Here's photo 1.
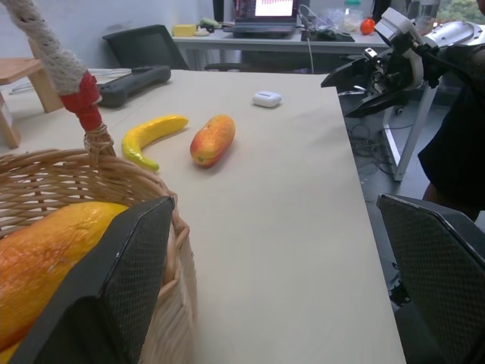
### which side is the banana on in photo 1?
left

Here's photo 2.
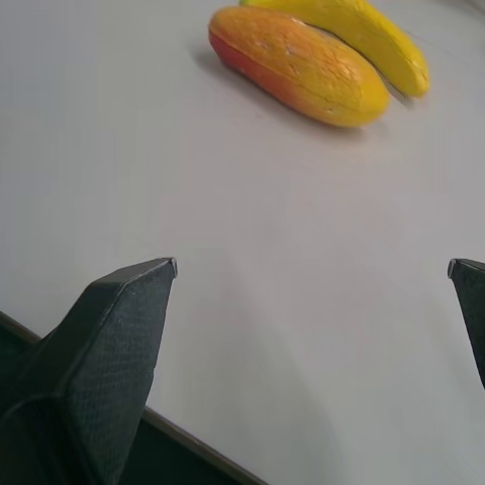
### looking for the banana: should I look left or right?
right

